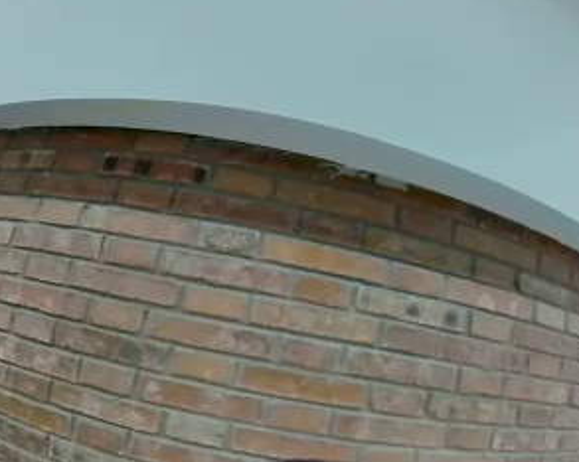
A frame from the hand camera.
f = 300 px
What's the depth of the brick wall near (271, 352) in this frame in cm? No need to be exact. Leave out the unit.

48

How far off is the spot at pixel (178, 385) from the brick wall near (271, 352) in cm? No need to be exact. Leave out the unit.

18

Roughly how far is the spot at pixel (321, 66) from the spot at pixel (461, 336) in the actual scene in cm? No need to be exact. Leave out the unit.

55

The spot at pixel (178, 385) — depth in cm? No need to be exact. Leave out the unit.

45

